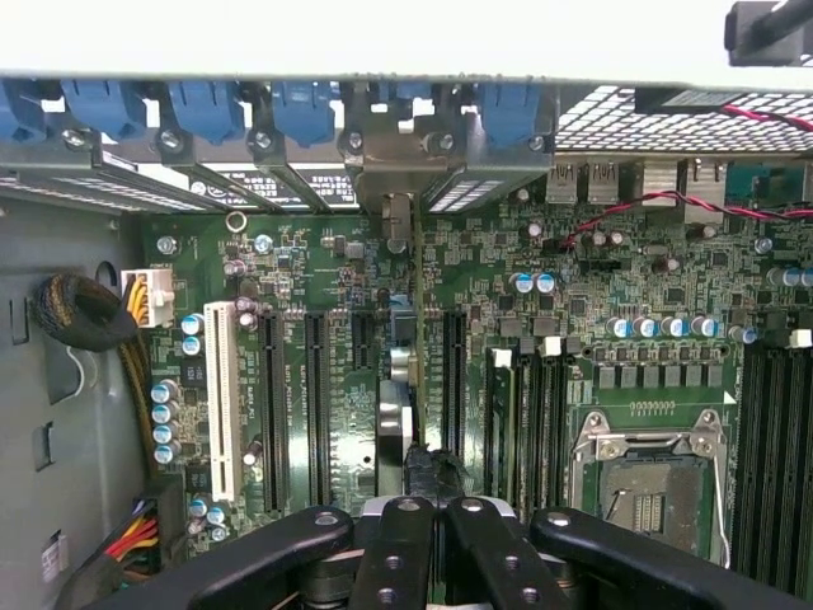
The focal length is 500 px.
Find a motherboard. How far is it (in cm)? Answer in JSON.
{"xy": [577, 369], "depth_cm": 23.1}
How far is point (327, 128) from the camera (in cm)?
10.1
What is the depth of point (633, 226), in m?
0.23
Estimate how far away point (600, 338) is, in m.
0.23
